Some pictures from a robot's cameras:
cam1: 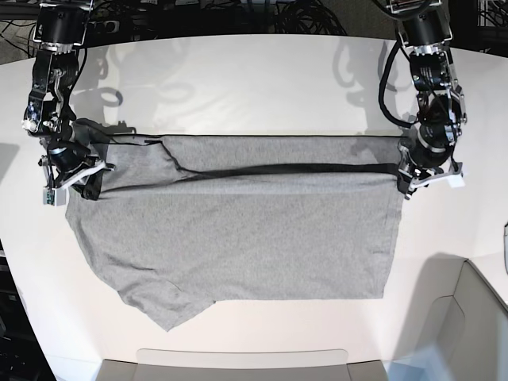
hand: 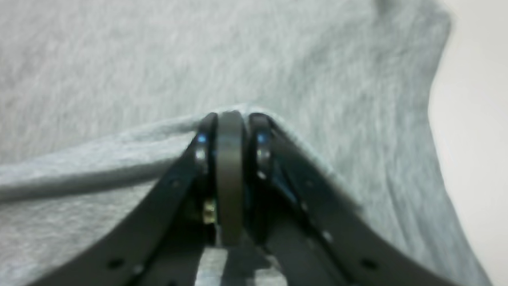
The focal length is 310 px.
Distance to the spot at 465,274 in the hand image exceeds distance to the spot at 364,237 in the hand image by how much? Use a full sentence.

Along the depth axis, the spot at 465,274 in the hand image lies beyond the spot at 364,237 in the hand image by 74 millimetres.

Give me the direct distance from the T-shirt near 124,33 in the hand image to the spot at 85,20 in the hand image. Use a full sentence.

From the T-shirt near 124,33 in the hand image to the spot at 85,20 in the hand image it is 35 millimetres.

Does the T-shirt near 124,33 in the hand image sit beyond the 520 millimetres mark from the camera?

no

